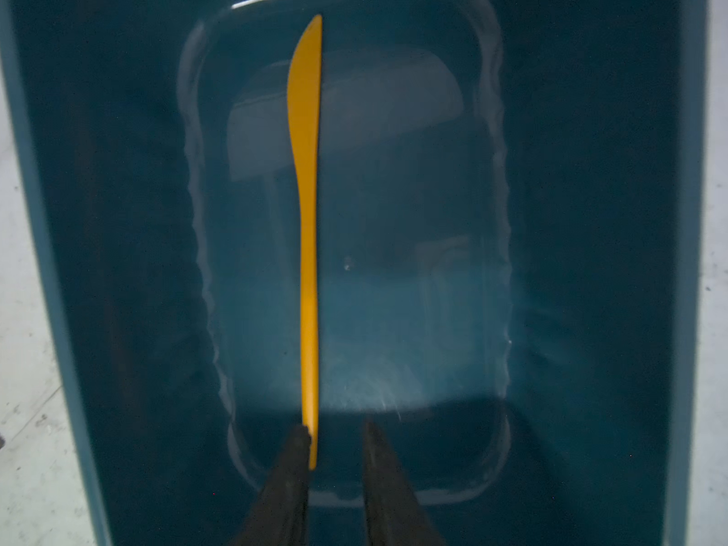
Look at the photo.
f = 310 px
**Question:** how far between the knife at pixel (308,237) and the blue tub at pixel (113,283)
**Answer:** 0.073 metres.

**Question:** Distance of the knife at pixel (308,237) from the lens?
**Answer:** 0.135 metres.

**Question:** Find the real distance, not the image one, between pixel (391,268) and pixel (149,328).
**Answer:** 0.100 metres.

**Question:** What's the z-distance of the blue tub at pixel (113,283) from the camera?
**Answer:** 0.091 metres.

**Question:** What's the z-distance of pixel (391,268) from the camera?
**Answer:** 0.142 metres.

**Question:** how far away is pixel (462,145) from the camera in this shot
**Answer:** 0.134 metres.

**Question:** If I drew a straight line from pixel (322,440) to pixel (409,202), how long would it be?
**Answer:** 0.114 metres.

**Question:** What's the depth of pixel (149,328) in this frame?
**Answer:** 0.104 metres.

